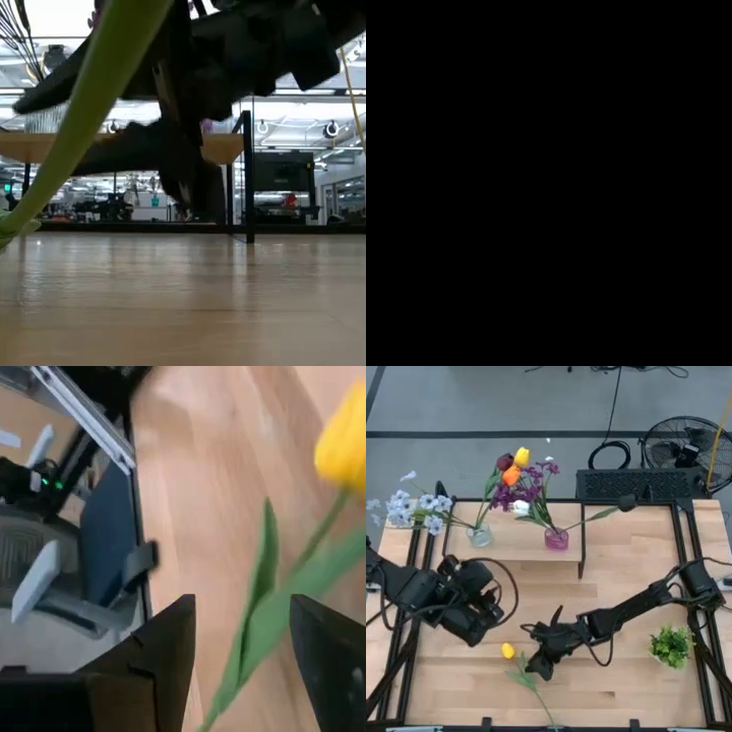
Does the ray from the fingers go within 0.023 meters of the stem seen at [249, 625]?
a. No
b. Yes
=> a. No
